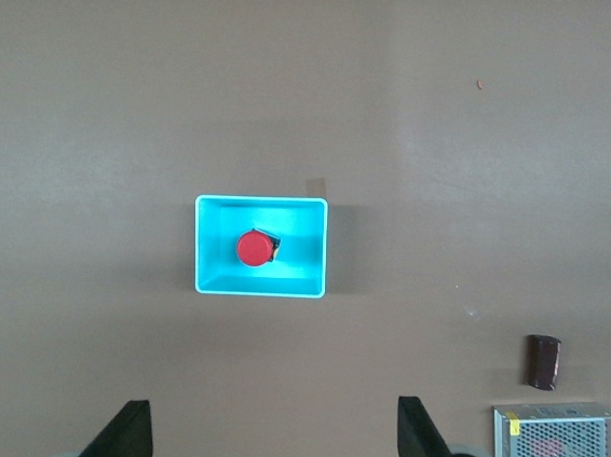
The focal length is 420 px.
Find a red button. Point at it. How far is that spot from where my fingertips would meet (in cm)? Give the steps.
Where the fingertips would meet: pixel (277, 408), depth ≈ 16.4 cm
Red button: pixel (255, 246), depth ≈ 45.3 cm
Ahead = object depth − fingertip depth = 45.3 − 16.4 = 28.9 cm
Right of the fingertips ≈ -4.2 cm
Down from the fingertips ≈ -6.7 cm
Distance = √(ahead² + right² + down²) = √(28.9² + (-4.2)² + (-6.7)²) = 30.0 cm
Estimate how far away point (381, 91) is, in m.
0.502
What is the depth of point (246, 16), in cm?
50.2
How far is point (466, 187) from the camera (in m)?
0.508
